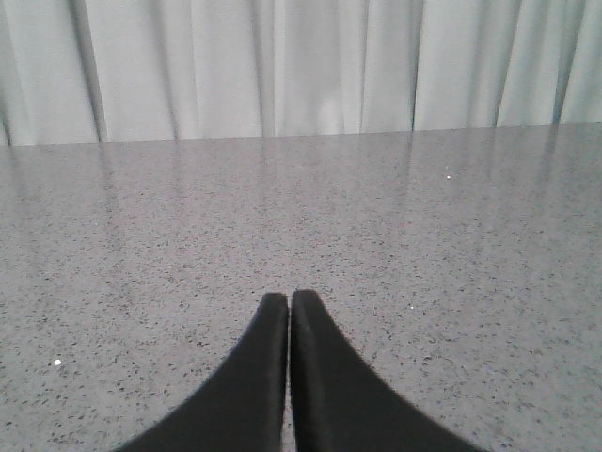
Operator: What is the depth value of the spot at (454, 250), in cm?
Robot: 39.8 centimetres
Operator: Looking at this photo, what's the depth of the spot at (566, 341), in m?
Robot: 0.288 metres
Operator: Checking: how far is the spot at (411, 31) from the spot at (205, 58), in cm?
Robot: 32.8 centimetres
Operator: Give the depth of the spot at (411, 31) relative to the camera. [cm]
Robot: 74.3 centimetres
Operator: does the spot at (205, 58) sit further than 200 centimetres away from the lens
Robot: No
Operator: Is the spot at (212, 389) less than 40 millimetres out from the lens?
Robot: No
